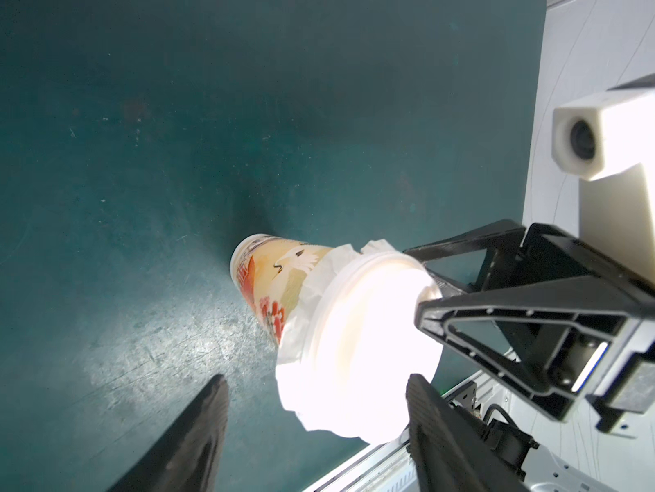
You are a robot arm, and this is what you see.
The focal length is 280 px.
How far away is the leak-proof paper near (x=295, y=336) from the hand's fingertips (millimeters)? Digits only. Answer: 31
